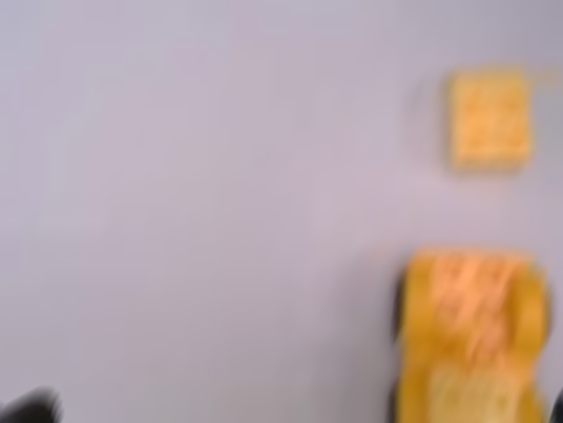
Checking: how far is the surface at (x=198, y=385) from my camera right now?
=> Looks like 0.242 m.
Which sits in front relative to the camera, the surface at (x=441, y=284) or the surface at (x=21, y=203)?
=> The surface at (x=441, y=284) is nearer.
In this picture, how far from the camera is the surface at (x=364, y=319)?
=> It's 0.233 m away.
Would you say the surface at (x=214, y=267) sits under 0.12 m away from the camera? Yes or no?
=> no
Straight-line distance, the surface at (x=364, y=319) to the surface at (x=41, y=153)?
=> Roughly 0.190 m.
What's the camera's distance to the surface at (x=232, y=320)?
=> Around 0.244 m.
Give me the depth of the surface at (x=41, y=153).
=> Depth: 0.278 m.
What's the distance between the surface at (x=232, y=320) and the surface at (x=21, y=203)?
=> 0.131 m
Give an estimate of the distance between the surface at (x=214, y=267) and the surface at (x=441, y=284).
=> It comes to 0.107 m.
